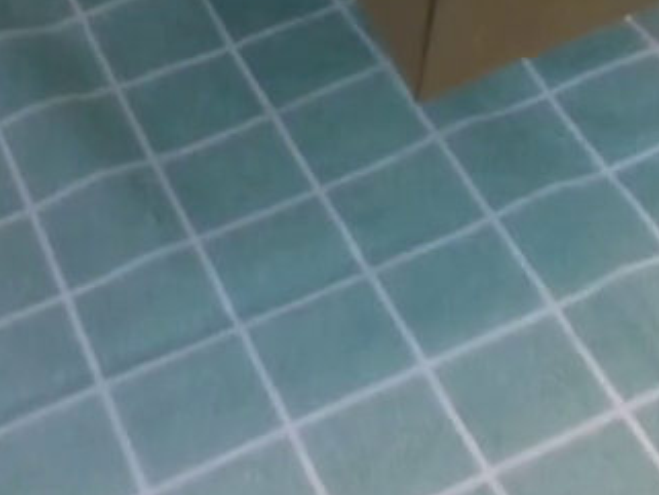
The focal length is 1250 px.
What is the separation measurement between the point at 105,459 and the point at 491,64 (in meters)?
0.170

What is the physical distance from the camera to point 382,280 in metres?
0.412

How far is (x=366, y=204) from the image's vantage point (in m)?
0.429

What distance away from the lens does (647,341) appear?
395 mm

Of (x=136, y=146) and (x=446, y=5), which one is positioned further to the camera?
(x=136, y=146)

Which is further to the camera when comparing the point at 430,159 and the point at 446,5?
the point at 430,159

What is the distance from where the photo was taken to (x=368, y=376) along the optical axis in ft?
1.290

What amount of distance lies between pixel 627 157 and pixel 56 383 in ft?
0.678

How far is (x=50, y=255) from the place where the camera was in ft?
1.392

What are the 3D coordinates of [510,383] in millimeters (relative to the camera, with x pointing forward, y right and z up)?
(390, 56, -42)

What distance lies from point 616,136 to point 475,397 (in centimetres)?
11.4

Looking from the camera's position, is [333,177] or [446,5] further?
[333,177]

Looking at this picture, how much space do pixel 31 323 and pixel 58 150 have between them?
70 millimetres

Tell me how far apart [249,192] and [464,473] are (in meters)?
0.125

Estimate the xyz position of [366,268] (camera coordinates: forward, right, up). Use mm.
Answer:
(415, 12, -7)

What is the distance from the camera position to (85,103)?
0.460m

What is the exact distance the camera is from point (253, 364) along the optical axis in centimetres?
39.8

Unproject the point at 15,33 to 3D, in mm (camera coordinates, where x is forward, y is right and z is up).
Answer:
(480, -121, 82)

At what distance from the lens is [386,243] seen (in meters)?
0.420

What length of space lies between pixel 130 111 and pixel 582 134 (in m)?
0.164

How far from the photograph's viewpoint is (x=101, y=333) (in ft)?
1.336
